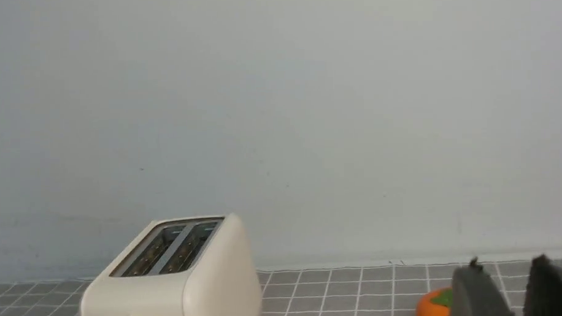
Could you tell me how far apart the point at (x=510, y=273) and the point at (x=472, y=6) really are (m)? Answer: My estimate is 0.348 m.
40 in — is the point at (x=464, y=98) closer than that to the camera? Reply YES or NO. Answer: YES
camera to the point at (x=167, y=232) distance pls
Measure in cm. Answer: About 65.0 cm.
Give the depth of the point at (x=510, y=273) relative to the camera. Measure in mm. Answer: Depth: 729 mm.
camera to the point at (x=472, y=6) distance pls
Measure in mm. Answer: It's about 681 mm away.
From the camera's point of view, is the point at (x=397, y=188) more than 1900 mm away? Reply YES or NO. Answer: NO
